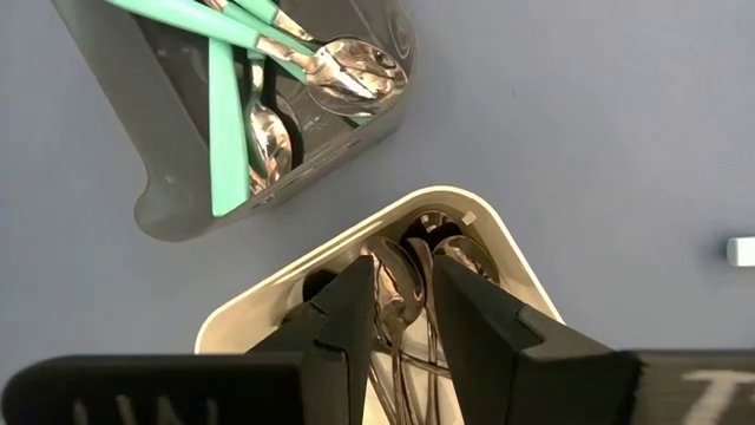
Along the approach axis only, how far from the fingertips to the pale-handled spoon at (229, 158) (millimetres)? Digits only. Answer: 100
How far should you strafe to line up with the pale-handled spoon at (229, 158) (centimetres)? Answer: 8.7 left
